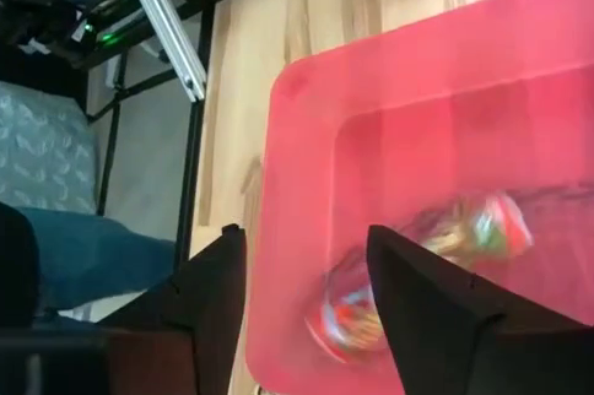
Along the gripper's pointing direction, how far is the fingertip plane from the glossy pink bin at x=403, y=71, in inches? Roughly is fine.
Estimated 6 in.
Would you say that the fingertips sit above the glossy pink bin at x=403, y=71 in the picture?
No.
